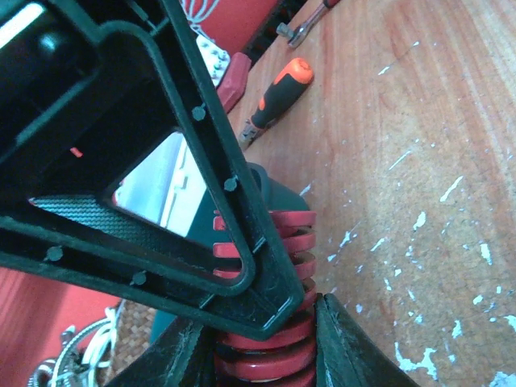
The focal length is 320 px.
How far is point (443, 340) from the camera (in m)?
0.170
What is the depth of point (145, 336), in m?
0.432
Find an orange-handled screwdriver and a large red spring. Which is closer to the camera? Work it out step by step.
Orange-handled screwdriver: pixel (294, 78), depth ≈ 39.0 cm
Large red spring: pixel (282, 360), depth ≈ 7.4 cm
Comparison: 7.4 < 39.0
Closer to the camera: large red spring
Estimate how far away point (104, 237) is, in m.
0.062
